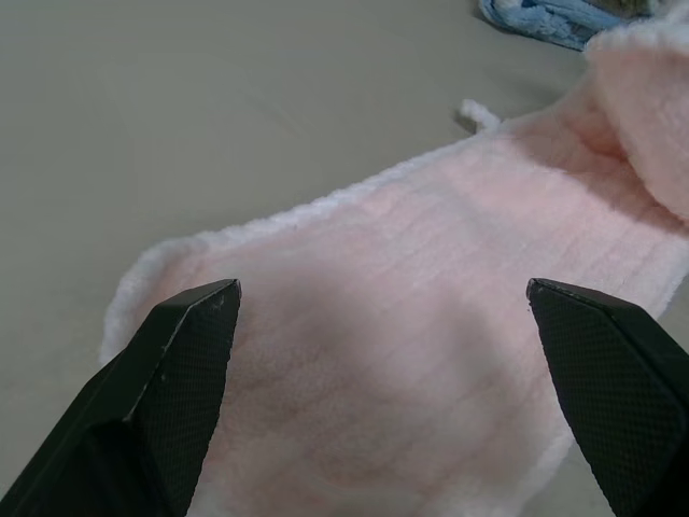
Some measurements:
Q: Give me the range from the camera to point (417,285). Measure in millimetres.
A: The camera is 157 mm from point (417,285).
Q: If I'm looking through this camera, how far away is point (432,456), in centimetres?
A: I'd estimate 11.8 cm.
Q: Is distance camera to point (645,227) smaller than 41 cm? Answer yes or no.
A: Yes.
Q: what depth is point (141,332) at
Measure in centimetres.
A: It's about 7.0 cm away.
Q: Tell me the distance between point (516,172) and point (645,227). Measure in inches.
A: About 2.5 in.
